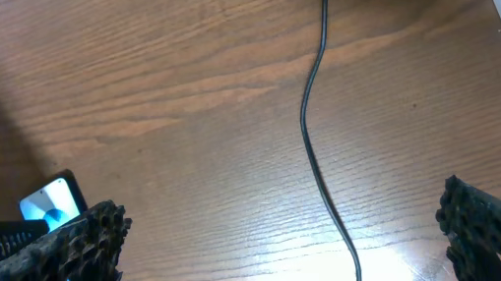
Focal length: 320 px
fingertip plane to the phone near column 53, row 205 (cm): 19.5
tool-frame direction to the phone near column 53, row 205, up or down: down
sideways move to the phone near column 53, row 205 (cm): 23.7 left
